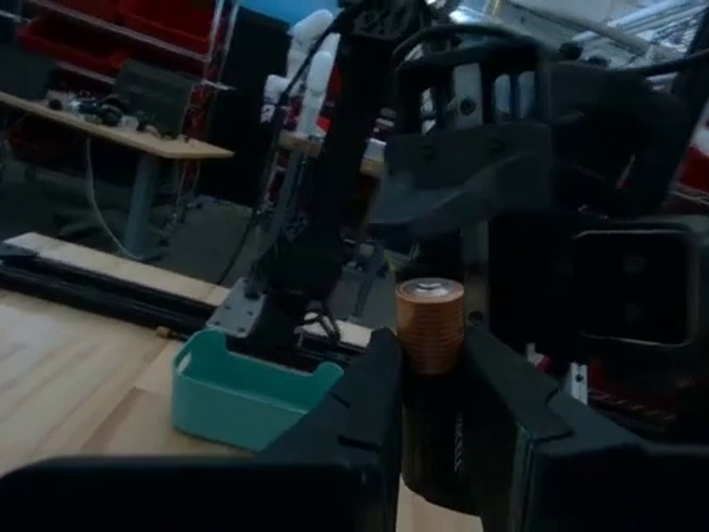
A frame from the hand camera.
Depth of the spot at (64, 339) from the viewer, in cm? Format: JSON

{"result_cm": 50.1}

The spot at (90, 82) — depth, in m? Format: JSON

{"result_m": 3.082}

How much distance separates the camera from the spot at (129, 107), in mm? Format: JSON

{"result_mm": 2633}

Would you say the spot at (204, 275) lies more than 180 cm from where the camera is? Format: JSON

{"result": true}

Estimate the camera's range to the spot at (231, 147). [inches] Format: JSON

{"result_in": 141.0}

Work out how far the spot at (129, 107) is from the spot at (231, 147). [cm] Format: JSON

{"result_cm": 99.8}

